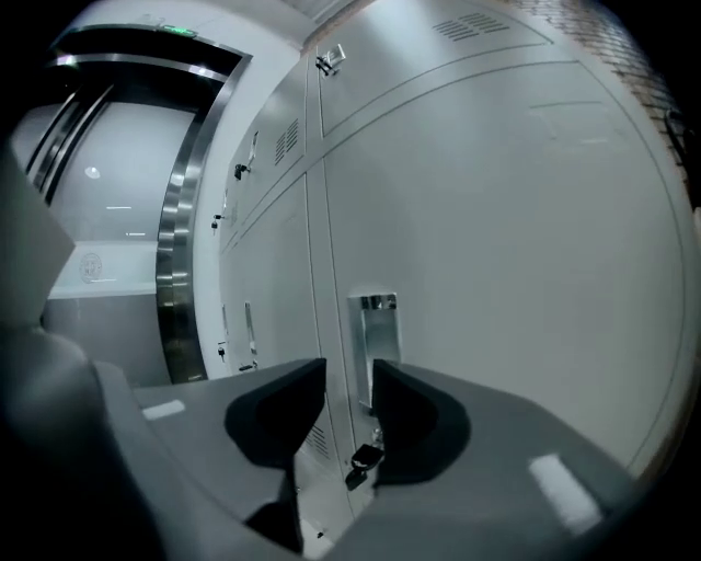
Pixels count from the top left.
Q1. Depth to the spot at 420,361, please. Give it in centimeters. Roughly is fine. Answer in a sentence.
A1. In this image, the depth of the spot at 420,361 is roughly 12cm.

